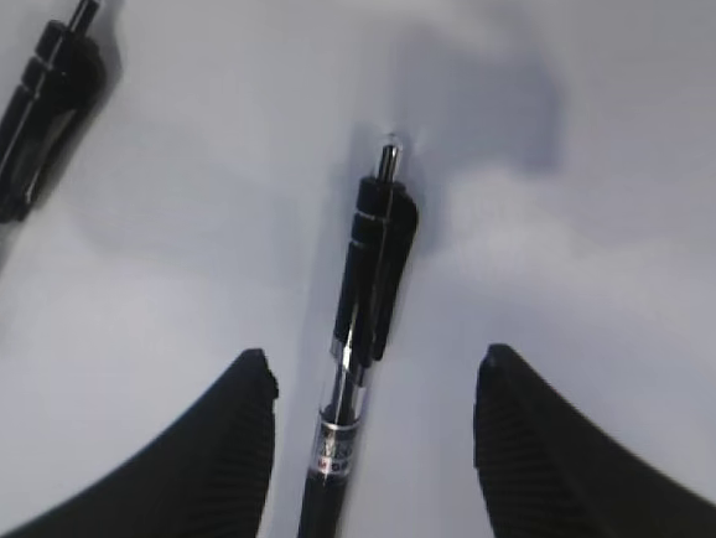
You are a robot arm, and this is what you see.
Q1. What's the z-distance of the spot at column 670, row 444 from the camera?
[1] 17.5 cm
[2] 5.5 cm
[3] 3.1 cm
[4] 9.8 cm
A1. [1]

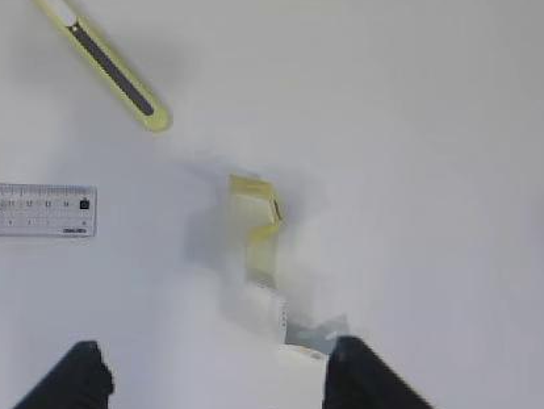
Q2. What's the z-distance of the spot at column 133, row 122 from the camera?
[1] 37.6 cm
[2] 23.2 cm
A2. [1]

